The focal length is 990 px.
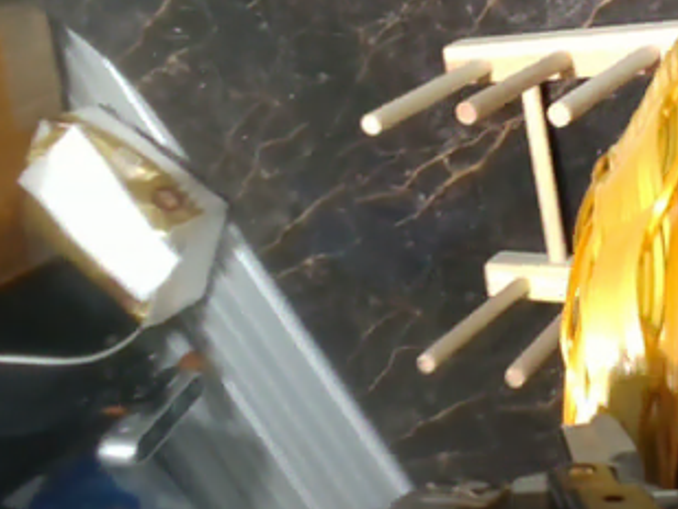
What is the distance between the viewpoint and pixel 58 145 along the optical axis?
2.140 feet

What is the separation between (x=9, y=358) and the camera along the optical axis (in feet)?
2.19

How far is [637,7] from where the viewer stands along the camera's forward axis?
0.43 m

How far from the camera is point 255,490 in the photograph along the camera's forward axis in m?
0.76

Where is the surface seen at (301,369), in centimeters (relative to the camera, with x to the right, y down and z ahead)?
(-2.4, 7.6, 66.8)

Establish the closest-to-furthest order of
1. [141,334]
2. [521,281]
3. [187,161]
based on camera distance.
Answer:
[521,281] < [187,161] < [141,334]

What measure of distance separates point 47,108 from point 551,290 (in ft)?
1.21

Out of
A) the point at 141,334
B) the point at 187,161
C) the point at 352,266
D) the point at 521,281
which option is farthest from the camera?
the point at 141,334

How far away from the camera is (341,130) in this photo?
56.1cm

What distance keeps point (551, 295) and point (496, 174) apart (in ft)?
0.23

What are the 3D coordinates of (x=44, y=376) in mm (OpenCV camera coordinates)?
(-187, 78, 676)

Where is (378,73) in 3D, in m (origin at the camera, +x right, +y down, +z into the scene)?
(0.021, -0.097, 0.528)

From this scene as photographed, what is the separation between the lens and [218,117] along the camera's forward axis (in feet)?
2.02

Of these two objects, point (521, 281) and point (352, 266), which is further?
point (352, 266)

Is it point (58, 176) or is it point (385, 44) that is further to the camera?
point (58, 176)

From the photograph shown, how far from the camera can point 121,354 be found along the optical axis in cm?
68.6

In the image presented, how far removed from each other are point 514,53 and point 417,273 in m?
0.16

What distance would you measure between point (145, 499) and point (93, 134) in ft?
0.96

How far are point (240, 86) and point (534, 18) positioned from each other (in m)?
0.20

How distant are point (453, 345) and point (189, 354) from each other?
0.31 metres

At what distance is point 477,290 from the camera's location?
549 millimetres

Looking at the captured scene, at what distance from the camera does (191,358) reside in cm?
72.9

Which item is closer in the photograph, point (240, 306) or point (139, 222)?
point (139, 222)
